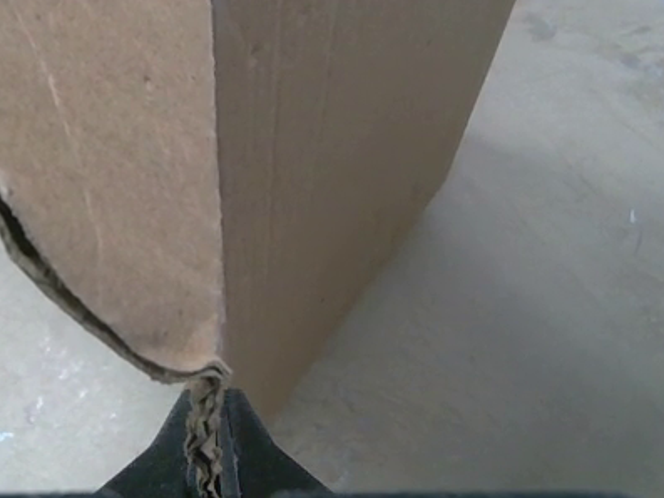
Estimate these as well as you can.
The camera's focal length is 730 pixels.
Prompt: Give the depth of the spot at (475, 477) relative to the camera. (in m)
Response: Around 0.352m

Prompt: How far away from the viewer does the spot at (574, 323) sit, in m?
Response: Around 0.388m

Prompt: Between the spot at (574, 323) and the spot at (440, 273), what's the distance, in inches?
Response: Around 2.8in

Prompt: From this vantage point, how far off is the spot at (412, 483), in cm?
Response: Around 34.8cm

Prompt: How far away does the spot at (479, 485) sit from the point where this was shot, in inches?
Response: Around 13.8in

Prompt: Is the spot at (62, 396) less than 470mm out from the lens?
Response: Yes

